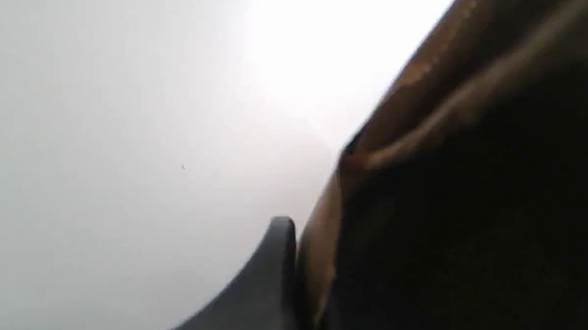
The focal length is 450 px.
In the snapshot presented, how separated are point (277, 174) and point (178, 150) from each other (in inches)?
3.45

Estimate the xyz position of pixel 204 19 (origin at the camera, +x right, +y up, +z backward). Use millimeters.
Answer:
(-81, 131, -396)

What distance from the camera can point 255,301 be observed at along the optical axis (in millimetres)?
77

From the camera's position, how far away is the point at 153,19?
1.239ft

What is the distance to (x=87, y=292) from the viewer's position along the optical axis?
322 mm

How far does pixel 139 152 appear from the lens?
353mm

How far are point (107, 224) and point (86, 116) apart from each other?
3.31 inches

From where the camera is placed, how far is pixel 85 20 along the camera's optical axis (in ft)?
1.16

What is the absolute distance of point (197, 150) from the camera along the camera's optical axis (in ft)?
1.22

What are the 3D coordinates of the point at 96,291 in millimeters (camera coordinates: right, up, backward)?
(-140, -89, -324)

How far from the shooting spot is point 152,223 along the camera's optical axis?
0.35 metres

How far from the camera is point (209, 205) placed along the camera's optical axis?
36.7 centimetres

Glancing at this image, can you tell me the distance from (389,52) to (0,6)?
0.35m

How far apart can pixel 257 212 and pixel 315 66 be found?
0.16 meters

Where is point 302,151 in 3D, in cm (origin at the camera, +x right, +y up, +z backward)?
(0.8, 1.2, -40.9)

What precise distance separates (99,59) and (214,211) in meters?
0.15

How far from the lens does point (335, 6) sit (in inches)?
17.91

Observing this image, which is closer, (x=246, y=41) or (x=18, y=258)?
(x=18, y=258)

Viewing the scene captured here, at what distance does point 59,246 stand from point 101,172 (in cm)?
5.9
